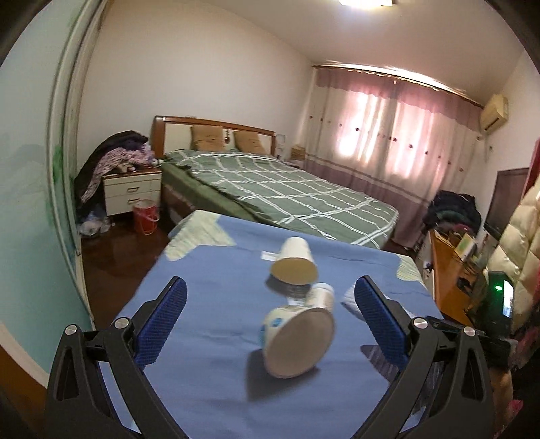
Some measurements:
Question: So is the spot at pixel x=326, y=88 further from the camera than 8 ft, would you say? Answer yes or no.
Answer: Yes.

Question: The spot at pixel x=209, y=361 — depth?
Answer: Depth: 0.7 ft.

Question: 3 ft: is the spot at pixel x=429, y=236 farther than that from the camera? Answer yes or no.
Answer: Yes.

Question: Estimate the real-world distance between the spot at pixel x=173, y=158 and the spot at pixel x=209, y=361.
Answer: They're about 7.0 ft apart.

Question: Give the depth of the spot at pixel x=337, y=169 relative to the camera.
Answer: The camera is 10.7 ft from the spot at pixel x=337, y=169.

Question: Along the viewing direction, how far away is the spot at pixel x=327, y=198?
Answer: I'd estimate 5.9 ft.

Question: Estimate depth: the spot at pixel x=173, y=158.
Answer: I'd estimate 6.4 ft.

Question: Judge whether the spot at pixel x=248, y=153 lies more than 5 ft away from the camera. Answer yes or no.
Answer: Yes.

